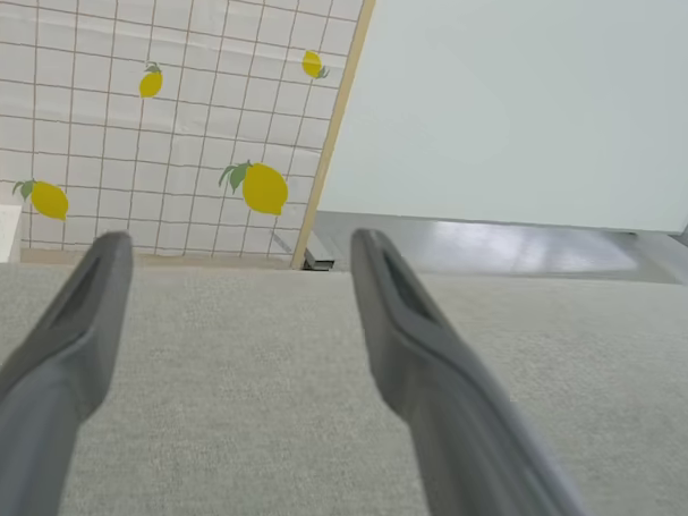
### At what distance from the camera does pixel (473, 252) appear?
132.1 centimeters

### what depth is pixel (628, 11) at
121.6 centimeters

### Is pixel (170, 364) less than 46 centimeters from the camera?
Yes

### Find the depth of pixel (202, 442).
23.5 centimeters

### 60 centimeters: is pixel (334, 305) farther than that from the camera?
No

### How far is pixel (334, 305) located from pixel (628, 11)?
115.3 centimeters

